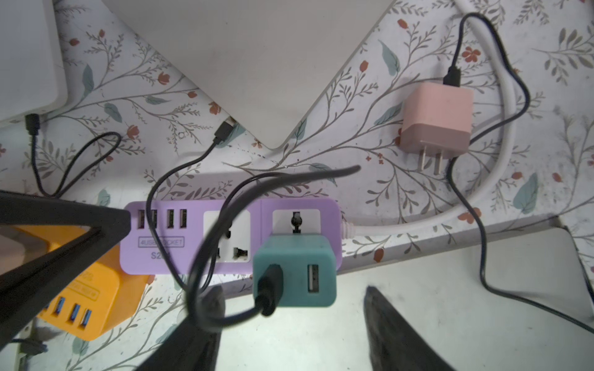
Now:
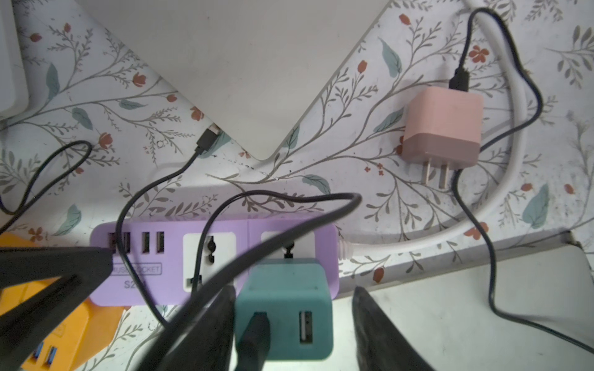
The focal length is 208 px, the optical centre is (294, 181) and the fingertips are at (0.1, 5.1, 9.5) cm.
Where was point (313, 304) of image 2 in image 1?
[319, 257]
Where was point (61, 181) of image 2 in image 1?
[93, 168]
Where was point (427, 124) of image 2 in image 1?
[422, 115]
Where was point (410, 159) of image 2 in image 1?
[407, 148]
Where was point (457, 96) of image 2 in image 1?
[450, 90]
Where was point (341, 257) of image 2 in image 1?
[344, 236]
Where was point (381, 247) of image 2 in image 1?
[381, 228]
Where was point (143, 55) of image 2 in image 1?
[167, 54]
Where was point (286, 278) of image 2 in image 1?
[295, 242]
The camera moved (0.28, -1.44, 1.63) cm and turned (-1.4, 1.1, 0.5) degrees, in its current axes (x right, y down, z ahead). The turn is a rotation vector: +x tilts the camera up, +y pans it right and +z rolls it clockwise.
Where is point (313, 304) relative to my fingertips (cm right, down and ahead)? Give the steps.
In image 1: (319, 257)
Lens distortion: small
With the camera's turn undone = (319, 257) rotated by (1.4, -1.1, -0.5) degrees = (315, 251)
Disparity in y = 251 - 304 = -53 px
Pixels from centre = 251 - 181 = 70 px
Depth = (focal length * move down - pixels from centre * move ahead) / disparity = (208 * (-1.44) - 70 * 1.63) / (-53) = (-299.52 - 114.1) / (-53) = -413.62 / (-53) = 7.8 cm
Right of the camera ~ 0.7 cm
Down from the camera ~ 4.3 cm
From the fingertips = (right, down, depth) - fingertips = (0.7, 4.3, 7.8) - (0.1, 5.1, 9.5) = (0.6, -0.8, -1.7) cm
Between the fingers? maybe
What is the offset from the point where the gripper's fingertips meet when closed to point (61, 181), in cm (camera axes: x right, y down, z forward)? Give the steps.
In image 1: (93, 168)
Lens distortion: small
With the camera's turn undone = (93, 168) rotated by (1.4, -1.1, -0.5) degrees = (85, 164)
Disparity in x = 85 - 61 = 24 px
Pixels from centre = 85 - 294 = -209 px
Depth = (focal length * move right - pixels from centre * move ahead) / disparity = (208 * 0.28 - (-209) * 1.63) / 24 = (58.24 - (-340.67)) / 24 = 398.91 / 24 = 16.6 cm
Right of the camera = (x - centre x) * depth / focal length = (61 - 294) * 16.6 / 208 = -18.6 cm
Down from the camera = (y - centre y) * depth / focal length = (181 - 181) * 16.6 / 208 = 0.0 cm
From the fingertips = (right, down, depth) - fingertips = (-18.6, 0.0, 16.6) - (0.1, 5.1, 9.5) = (-18.7, -5.1, 7.1) cm
Between the fingers? no
